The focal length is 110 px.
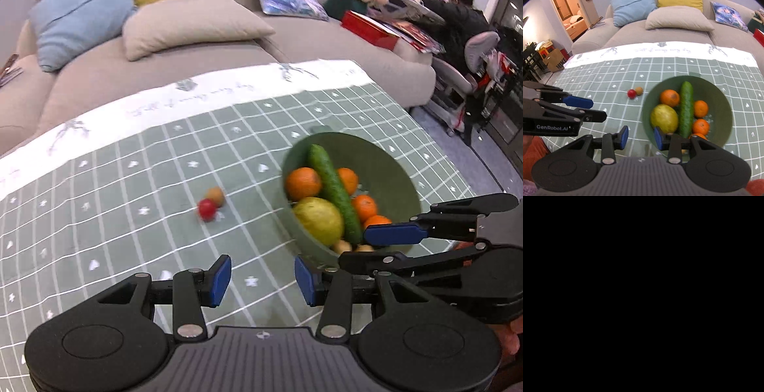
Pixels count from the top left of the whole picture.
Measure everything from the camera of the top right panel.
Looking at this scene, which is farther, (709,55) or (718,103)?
(709,55)

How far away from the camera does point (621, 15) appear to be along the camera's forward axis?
80.7 cm

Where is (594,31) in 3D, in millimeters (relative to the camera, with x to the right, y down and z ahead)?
(-399, -590, 755)

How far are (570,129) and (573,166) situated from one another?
6.2cm

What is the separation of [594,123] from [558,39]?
226.1cm

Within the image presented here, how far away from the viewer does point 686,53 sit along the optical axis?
0.438m

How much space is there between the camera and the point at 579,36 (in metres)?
2.695

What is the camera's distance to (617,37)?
70.8cm

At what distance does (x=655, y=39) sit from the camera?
1.846ft

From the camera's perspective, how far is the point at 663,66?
0.411m

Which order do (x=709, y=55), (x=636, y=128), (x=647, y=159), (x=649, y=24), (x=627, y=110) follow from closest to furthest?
(x=647, y=159) → (x=636, y=128) → (x=627, y=110) → (x=709, y=55) → (x=649, y=24)

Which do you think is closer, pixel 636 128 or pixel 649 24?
pixel 636 128

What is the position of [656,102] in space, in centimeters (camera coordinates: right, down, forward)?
(3.5, 0.1, 27.0)

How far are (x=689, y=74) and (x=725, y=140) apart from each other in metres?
0.267

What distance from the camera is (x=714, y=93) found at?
9.11 inches

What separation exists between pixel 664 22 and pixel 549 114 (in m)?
0.737

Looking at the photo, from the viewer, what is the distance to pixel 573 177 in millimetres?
38
